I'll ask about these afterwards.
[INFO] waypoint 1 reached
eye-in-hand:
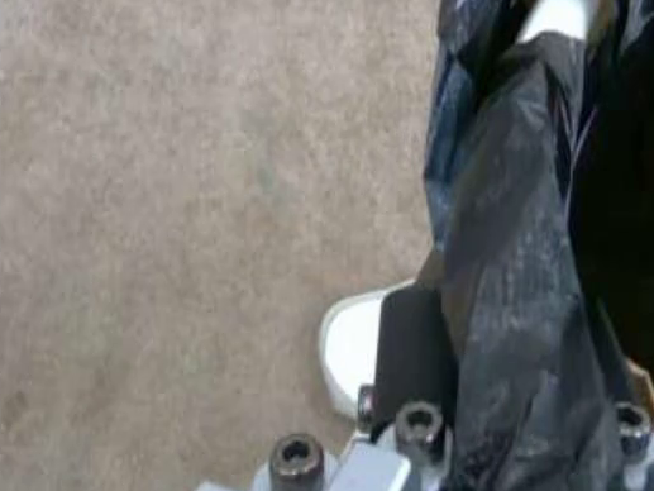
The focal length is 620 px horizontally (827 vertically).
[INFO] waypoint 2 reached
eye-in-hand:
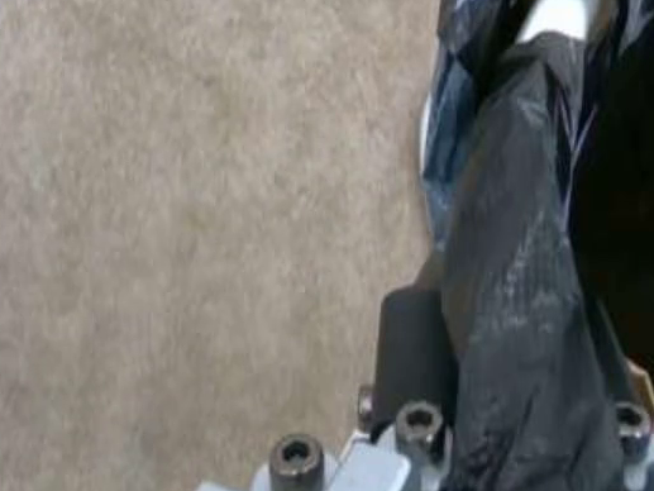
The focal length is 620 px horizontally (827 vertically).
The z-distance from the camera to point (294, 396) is 19.6 inches.
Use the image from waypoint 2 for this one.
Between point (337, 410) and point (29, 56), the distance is 12.6 inches.
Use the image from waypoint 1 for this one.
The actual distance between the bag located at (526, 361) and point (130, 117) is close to 19.4 inches.
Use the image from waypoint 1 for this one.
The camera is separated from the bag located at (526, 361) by 3.5 inches.
